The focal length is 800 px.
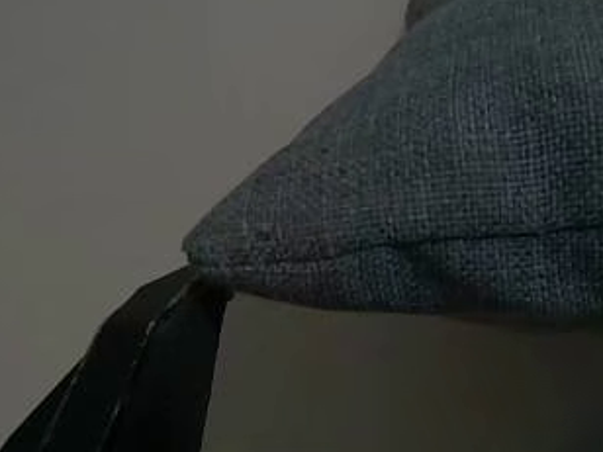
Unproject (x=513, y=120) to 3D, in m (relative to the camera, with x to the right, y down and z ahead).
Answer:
(0.026, -0.013, 0.097)

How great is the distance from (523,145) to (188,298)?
0.046 meters

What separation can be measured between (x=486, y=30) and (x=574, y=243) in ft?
0.121

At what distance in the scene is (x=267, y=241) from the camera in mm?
102

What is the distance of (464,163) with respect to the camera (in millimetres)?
97

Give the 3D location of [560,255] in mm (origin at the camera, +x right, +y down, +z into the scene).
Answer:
(31, 4, 93)

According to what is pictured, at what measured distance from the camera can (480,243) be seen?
0.309 feet

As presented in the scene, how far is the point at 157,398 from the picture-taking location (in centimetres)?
8.9

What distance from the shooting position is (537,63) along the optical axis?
10.1 centimetres

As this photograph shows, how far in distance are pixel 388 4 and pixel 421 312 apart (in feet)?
0.868

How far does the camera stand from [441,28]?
11.9 cm

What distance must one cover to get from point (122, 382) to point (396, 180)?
0.130ft

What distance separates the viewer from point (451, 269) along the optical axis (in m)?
0.097

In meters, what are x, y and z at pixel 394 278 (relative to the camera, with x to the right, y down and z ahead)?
(0.012, 0.007, 0.099)

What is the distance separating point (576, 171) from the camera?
0.092 m

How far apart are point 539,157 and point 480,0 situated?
38 mm

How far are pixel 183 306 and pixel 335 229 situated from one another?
0.82 inches

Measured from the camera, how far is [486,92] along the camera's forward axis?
10.2 centimetres
